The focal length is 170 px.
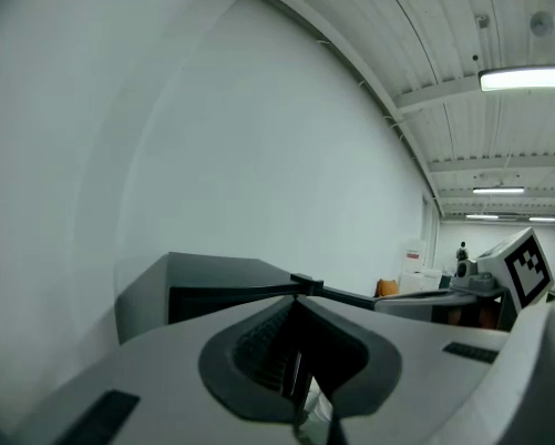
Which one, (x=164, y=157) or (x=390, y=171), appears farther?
(x=390, y=171)

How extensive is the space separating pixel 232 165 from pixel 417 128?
2616 mm

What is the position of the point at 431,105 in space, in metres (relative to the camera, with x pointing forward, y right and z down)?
(1.118, 1.614, -1.238)

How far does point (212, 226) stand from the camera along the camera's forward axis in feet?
2.118

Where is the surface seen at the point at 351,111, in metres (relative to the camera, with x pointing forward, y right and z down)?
(1.143, 0.602, -0.920)

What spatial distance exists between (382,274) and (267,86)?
6.484 feet

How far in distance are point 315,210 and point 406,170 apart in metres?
2.008

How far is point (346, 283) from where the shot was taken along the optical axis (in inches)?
47.02

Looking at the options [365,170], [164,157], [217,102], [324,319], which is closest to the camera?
[324,319]

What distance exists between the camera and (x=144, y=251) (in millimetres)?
510

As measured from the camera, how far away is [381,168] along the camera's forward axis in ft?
4.791

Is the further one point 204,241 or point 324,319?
point 204,241

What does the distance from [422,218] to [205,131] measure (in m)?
3.921

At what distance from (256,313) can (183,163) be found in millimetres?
641

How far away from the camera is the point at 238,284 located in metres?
0.370

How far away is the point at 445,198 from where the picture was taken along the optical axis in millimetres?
3155

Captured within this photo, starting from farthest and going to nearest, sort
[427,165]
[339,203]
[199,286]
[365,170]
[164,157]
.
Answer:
[427,165]
[365,170]
[339,203]
[164,157]
[199,286]

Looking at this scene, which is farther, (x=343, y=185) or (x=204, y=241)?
(x=343, y=185)

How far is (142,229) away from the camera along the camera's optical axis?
0.502 metres

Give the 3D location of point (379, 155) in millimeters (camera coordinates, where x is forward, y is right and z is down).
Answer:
(1432, 1018, -669)

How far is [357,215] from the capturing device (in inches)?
47.84

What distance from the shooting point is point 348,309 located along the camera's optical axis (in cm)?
8.6

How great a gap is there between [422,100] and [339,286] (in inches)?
80.30
